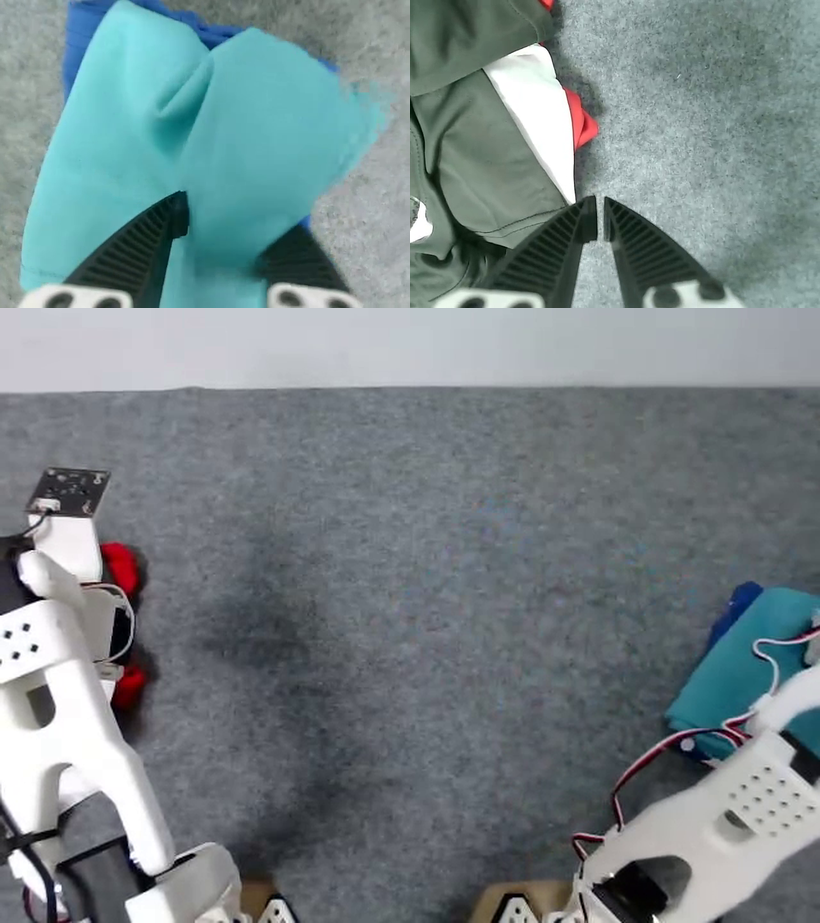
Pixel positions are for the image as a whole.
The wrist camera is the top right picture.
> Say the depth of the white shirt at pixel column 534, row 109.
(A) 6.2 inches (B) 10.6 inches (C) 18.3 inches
(A) 6.2 inches
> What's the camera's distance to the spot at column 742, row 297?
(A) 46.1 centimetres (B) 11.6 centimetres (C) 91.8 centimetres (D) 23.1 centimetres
(D) 23.1 centimetres
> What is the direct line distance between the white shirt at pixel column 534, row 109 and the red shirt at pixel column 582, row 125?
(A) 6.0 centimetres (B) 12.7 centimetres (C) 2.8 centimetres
(C) 2.8 centimetres
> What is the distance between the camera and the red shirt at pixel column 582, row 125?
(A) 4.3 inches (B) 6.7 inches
(B) 6.7 inches
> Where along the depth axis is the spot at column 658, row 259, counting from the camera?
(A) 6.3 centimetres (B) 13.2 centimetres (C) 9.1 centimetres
(C) 9.1 centimetres
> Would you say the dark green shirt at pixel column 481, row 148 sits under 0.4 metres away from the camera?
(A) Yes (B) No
(A) Yes
